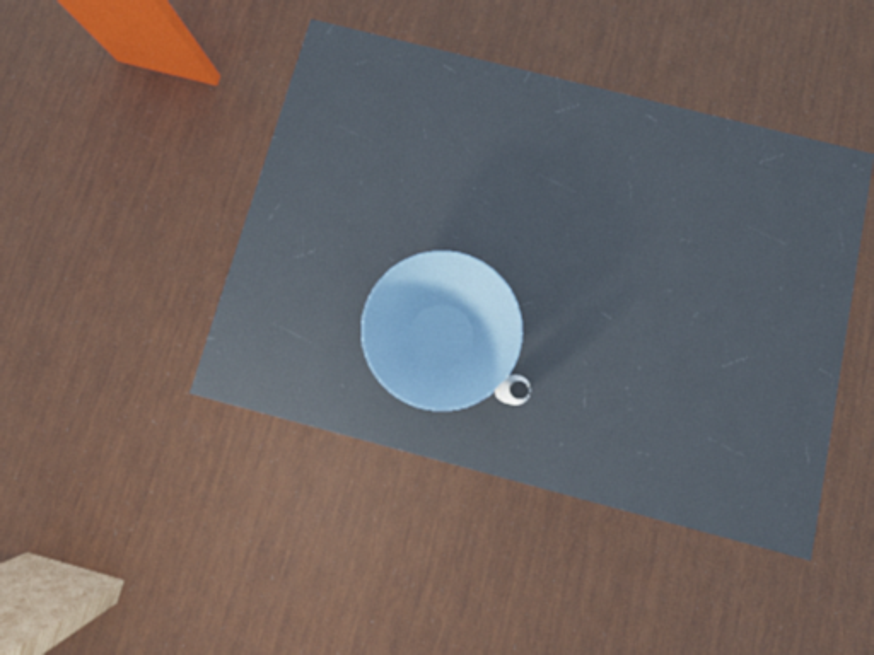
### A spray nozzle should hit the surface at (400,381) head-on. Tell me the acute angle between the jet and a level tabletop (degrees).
27

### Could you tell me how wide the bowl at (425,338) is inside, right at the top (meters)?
0.240

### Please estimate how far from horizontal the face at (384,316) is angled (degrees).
60

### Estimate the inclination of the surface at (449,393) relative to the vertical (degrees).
29

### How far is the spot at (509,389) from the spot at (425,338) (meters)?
0.191

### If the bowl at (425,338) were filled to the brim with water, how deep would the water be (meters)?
0.114

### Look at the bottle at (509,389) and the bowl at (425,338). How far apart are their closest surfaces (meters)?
0.012

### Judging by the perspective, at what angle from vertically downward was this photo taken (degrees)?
7

